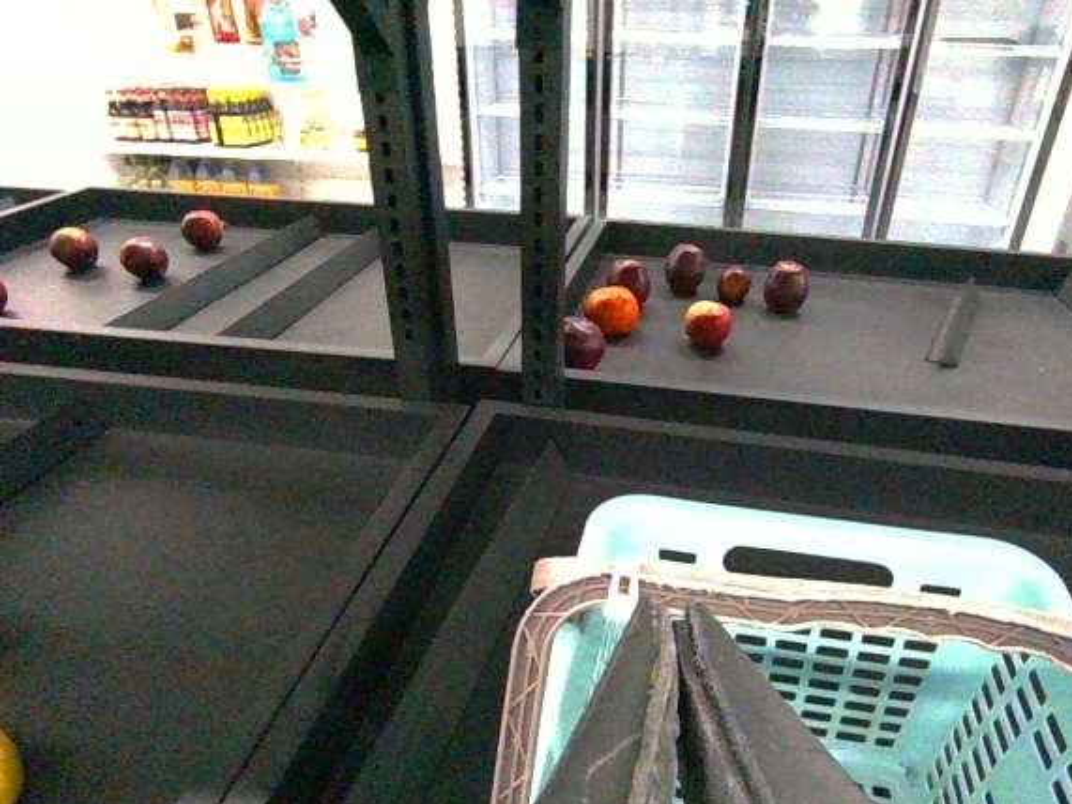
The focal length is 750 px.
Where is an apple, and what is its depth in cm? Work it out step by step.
Location: (706, 320)
Opposite edges: (709, 301), (709, 350)
Span in the image = 350 − 301 = 49 px
Actual span ≈ 7.9 cm
Depth = focal length × actual span / span in the image = 750 × 7.9 / 49 = 120.9 cm
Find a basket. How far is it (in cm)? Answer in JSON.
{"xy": [1048, 793], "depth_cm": 39.3}
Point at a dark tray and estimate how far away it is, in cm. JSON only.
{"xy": [522, 478], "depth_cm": 87.5}
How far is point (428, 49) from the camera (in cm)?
75.8
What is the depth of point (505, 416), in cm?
86.3
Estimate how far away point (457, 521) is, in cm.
77.3
